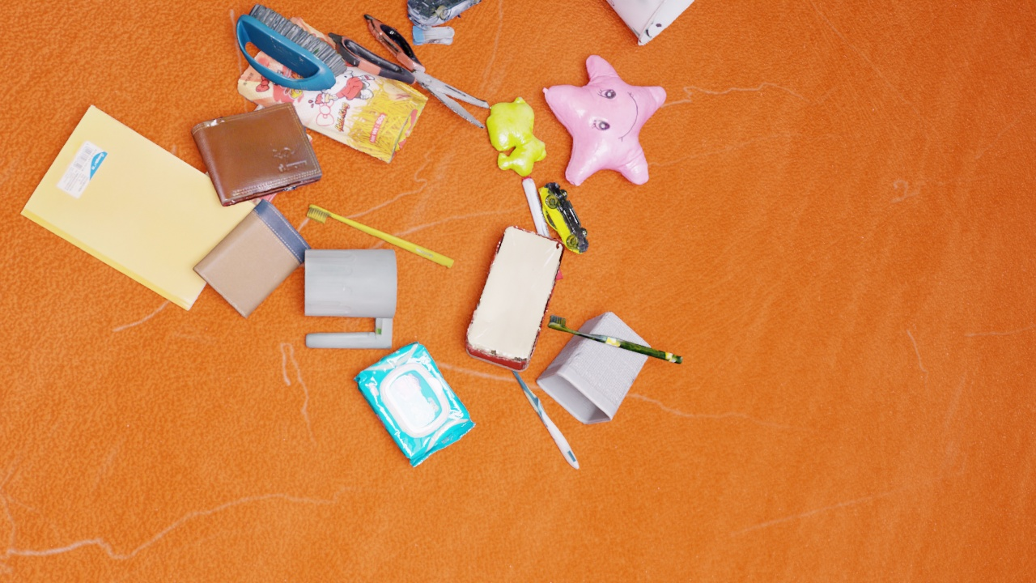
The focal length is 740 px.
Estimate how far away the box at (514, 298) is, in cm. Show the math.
Opposite edges: (535, 233), (492, 363)
True size ≈ 17.1 cm
Size in the image = √((535 - 492)² + (363 - 233)²) = 137 px
Depth = focal length × true size / size in the image = 740 × 17.1 / 137 = 92.4 cm
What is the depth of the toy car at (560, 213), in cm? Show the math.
Opposite edges: (545, 184), (580, 253)
True size ≈ 10.4 cm
Size in the image = √((580 - 545)² + (253 - 184)²) = 77 px
Depth = focal length × true size / size in the image = 740 × 10.4 / 77 = 99.9 cm
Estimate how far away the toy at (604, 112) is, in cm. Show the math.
Opposite edges: (590, 55), (590, 176)
True size ≈ 16.5 cm
Size in the image = 176 - 55 = 121 px
Depth = focal length × true size / size in the image = 740 × 16.5 / 121 = 100.9 cm
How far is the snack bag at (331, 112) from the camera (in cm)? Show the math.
Opposite edges: (254, 56), (413, 128)
True size ≈ 21.8 cm
Size in the image = √((413 - 254)² + (128 - 56)²) = 175 px
Depth = focal length × true size / size in the image = 740 × 21.8 / 175 = 92.2 cm
